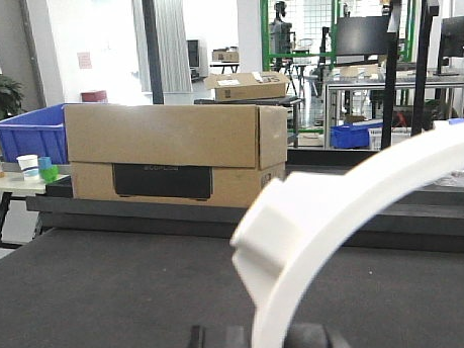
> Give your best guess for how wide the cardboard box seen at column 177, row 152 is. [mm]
About 208 millimetres, judging by the image.
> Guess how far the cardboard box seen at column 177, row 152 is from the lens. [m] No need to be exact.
Maybe 1.07 metres.
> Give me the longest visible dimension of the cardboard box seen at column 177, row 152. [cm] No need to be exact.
49 centimetres, roughly.
